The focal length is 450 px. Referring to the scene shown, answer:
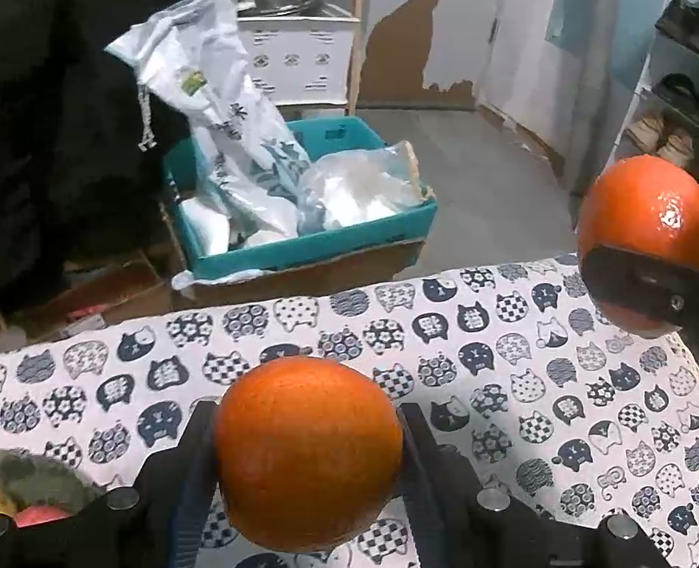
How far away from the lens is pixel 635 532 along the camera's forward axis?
63 millimetres

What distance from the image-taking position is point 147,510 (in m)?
0.069

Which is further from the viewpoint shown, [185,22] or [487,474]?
[185,22]

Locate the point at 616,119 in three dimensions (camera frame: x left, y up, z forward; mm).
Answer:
(-913, 554, 1267)

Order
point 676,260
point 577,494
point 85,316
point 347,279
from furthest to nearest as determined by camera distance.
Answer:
1. point 85,316
2. point 347,279
3. point 577,494
4. point 676,260

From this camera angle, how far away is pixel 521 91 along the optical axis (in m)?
1.674

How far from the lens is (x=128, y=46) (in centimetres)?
39.6

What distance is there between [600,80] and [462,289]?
1262 mm

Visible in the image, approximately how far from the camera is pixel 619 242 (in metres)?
0.130

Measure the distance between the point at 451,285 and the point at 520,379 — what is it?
12.3cm

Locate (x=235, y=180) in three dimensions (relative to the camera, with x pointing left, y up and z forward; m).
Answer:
(0.146, 0.136, 0.565)

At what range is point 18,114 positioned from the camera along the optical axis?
0.382 metres

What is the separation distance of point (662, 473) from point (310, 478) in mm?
463

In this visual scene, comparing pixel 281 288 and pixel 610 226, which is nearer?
pixel 610 226

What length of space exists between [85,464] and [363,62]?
1644 mm

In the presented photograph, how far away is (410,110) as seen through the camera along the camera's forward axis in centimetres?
178.6

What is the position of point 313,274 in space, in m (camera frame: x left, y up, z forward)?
(0.046, 0.013, 0.588)

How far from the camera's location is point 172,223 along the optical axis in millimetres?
569

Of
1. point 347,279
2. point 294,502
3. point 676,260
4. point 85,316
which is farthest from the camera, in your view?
point 85,316

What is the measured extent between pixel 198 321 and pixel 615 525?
1.219ft

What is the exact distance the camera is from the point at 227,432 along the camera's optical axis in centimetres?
8.9

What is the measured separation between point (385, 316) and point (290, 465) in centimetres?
36.3

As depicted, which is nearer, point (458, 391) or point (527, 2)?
point (458, 391)
